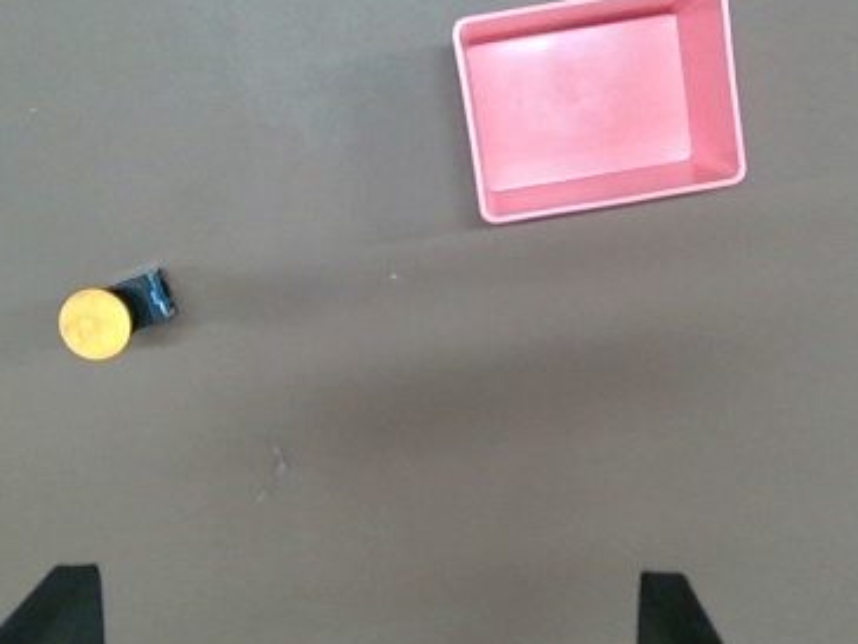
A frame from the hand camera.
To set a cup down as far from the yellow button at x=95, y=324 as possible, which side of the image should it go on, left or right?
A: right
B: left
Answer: A
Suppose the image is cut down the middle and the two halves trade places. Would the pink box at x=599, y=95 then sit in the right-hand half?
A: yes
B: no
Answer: B
